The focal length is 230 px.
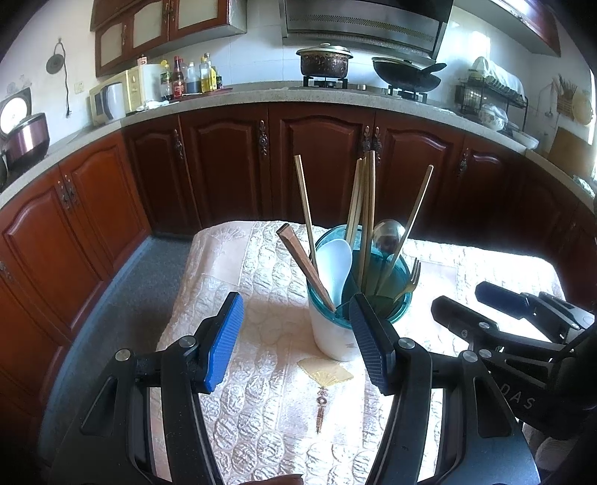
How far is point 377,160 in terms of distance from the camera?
839 millimetres

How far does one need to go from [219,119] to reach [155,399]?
94.2 cm

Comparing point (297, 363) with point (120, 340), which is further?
point (120, 340)

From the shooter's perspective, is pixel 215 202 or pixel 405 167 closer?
pixel 405 167

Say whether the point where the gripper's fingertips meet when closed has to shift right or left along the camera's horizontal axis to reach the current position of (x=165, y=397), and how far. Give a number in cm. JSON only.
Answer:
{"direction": "left", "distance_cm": 3.8}

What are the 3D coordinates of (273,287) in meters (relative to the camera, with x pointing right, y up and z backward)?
(-0.033, -0.068, -0.358)

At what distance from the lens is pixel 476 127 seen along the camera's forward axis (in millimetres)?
633

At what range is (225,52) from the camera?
98.2 centimetres

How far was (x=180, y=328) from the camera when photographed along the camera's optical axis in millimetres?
305

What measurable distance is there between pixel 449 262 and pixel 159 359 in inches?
17.95

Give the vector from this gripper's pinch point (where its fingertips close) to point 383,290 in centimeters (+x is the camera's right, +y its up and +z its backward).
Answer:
(10.9, -2.2, -13.6)

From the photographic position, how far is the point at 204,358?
71mm

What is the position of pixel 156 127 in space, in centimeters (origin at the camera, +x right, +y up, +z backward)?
(-64.8, 54.4, -83.4)

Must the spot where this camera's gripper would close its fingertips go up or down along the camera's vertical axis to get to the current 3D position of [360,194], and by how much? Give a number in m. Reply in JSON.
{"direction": "up", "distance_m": 0.093}

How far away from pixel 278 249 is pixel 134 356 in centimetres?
33.2

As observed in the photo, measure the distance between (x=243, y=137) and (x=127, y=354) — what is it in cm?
93.8

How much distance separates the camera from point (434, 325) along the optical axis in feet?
0.994

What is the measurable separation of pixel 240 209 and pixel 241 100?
51.8 centimetres

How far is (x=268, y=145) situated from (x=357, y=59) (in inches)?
31.42

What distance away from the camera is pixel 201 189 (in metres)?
1.041

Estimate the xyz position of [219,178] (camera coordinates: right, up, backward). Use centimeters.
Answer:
(-34.6, 30.0, -99.1)

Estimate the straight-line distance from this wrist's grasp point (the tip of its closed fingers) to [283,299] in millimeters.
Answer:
222

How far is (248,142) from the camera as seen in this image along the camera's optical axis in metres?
0.872

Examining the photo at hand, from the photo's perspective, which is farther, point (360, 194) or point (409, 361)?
point (360, 194)

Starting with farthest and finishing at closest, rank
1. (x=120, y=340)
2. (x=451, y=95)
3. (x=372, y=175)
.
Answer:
(x=451, y=95), (x=120, y=340), (x=372, y=175)

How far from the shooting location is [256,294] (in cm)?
34.9

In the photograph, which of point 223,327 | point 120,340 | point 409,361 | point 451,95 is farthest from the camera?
point 451,95
